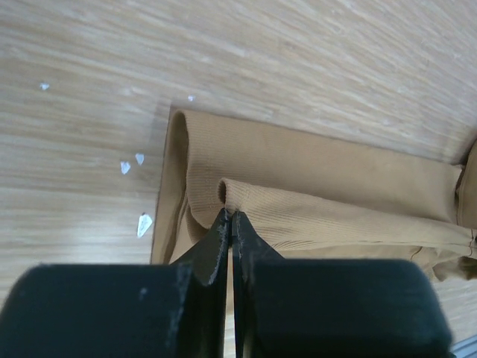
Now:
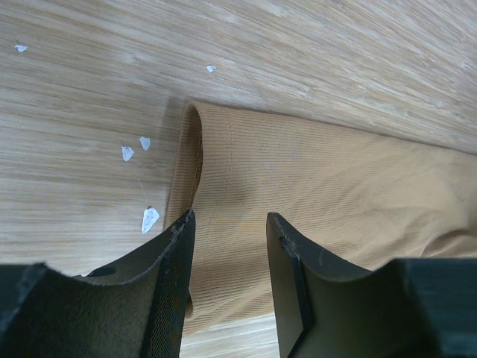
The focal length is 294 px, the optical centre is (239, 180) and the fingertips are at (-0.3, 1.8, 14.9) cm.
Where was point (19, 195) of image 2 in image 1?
[35, 204]
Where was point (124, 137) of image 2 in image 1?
[123, 154]
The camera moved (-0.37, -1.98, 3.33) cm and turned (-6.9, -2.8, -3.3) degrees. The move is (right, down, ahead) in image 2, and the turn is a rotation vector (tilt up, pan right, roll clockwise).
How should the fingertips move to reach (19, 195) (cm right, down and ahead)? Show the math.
Same point in image 1: (35, 204)
Lens distortion: small
With the camera's turn undone = (35, 204) rotated by (6.9, 2.8, 3.3) degrees = (56, 157)
Disparity in y = 157 − 195 = -38 px
Pixels from centre = 157 − 180 = -23 px
Depth = (focal length × move down − pixels from centre × move ahead) / disparity = (294 × (-1.98) − (-23) × 3.33) / (-38) = (-582.12 − (-76.59)) / (-38) = -505.53 / (-38) = 13.3 cm
Right of the camera = (x − centre x) × depth / focal length = (19 − 239) × 13.3 / 294 = -10.0 cm
Down from the camera = (y − centre y) × depth / focal length = (195 − 180) × 13.3 / 294 = 0.7 cm
Offset = (right, down, depth) − fingertips = (-10.0, 0.7, 13.3) − (-0.3, 1.8, 14.9) = (-9.7, -1.1, -1.6) cm
Would the fingertips close on that exact spot? no
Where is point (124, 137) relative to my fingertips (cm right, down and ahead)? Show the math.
Same point in image 1: (123, 154)
Lens distortion: small
With the camera's turn undone = (123, 154) rotated by (6.9, 2.8, 3.3) degrees = (140, 112)
Disparity in y = 112 − 137 = -25 px
Pixels from centre = 112 − 180 = -68 px
Depth = (focal length × move down − pixels from centre × move ahead) / disparity = (294 × (-1.98) − (-68) × 3.33) / (-25) = (-582.12 − (-226.44)) / (-25) = -355.68 / (-25) = 14.2 cm
Right of the camera = (x − centre x) × depth / focal length = (124 − 239) × 14.2 / 294 = -5.6 cm
Down from the camera = (y − centre y) × depth / focal length = (137 − 180) × 14.2 / 294 = -2.1 cm
Offset = (right, down, depth) − fingertips = (-5.6, -2.1, 14.2) − (-0.3, 1.8, 14.9) = (-5.3, -3.9, -0.7) cm
Would the fingertips close on that exact spot? no
